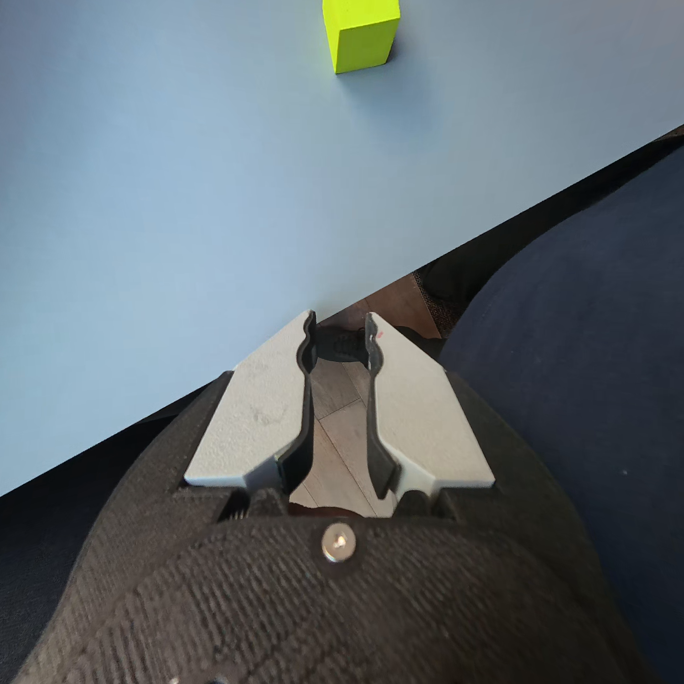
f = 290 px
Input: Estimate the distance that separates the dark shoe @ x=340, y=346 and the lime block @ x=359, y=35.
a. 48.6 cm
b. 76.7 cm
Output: b
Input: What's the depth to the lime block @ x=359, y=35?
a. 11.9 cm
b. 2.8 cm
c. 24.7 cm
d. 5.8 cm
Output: a
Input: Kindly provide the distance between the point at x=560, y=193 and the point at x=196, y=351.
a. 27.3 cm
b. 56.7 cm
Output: a
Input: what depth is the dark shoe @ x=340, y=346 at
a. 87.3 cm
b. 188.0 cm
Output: a
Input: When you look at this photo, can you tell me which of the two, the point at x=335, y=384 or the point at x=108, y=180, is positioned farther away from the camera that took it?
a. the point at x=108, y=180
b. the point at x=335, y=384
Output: b
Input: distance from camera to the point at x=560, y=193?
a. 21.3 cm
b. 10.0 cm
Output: a
